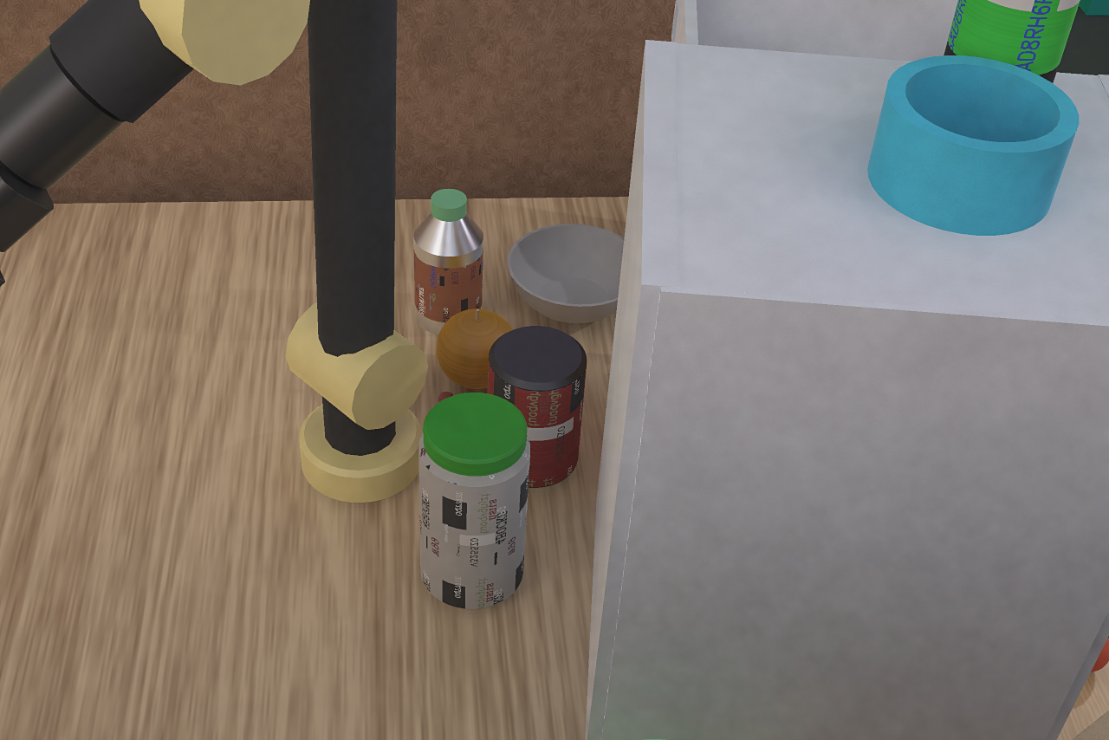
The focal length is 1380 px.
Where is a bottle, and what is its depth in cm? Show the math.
Position in the image: (447, 262)
Edge pixels: (414, 261), (482, 261)
Size in the image = 482 - 414 = 68 px
True size: about 5.7 cm
Depth = focal length * true size / size in the image = 1380 * 5.7 / 68 = 115.7 cm
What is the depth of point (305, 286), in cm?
126.2
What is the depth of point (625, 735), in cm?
86.6
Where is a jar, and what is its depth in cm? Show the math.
Position in the image: (473, 499)
Edge pixels: (419, 500), (527, 500)
Size in the image = 527 - 419 = 108 px
True size: about 7.2 cm
Depth = focal length * true size / size in the image = 1380 * 7.2 / 108 = 92.0 cm
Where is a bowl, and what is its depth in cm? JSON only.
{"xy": [568, 271], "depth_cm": 128.6}
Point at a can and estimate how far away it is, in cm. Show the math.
Position in the image: (542, 395)
Edge pixels: (537, 326), (537, 487)
Size in the image = 487 - 326 = 161 px
True size: about 12.6 cm
Depth = focal length * true size / size in the image = 1380 * 12.6 / 161 = 108.0 cm
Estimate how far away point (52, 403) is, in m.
1.13
